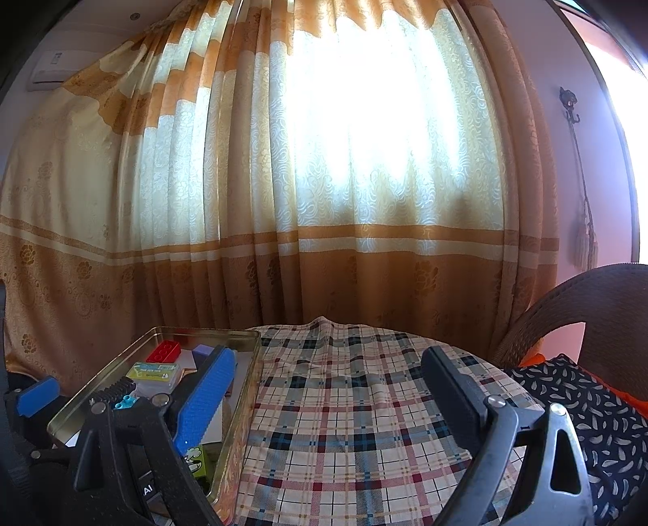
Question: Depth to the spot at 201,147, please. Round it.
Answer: 0.72 m.

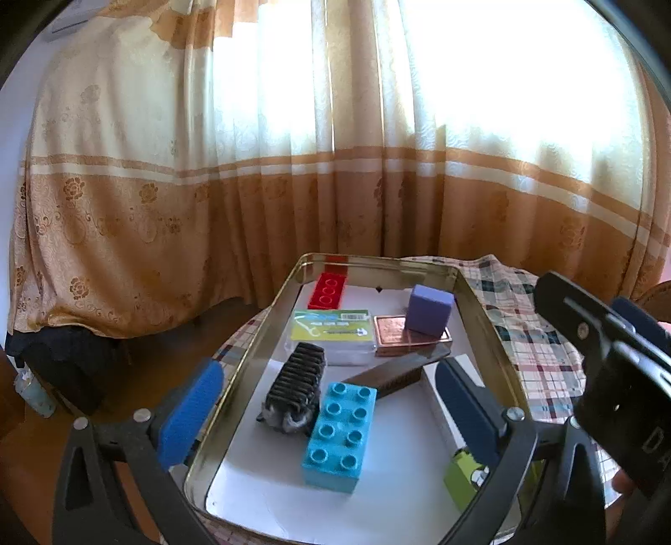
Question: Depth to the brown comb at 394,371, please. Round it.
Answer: 0.18 m.

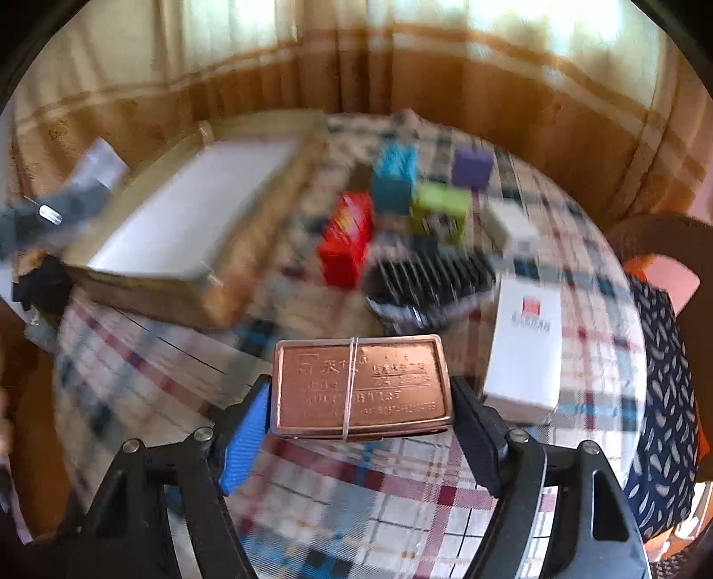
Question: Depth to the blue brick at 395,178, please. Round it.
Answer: 0.19 m.

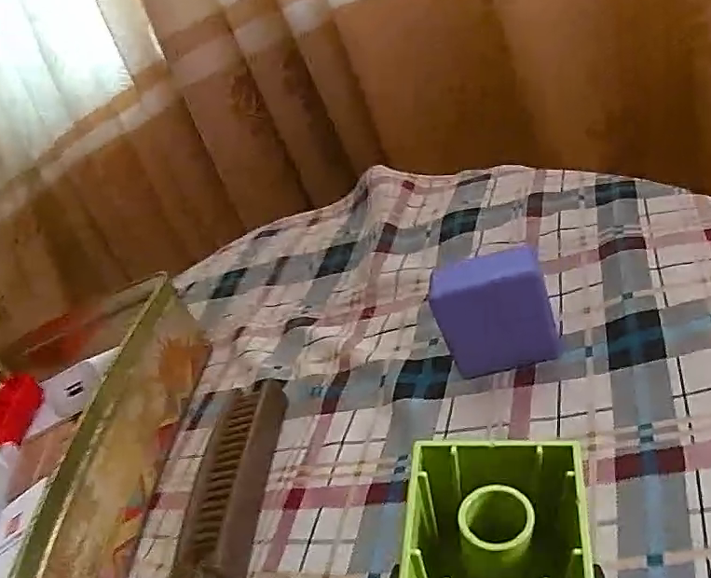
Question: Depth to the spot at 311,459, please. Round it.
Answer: 0.21 m.

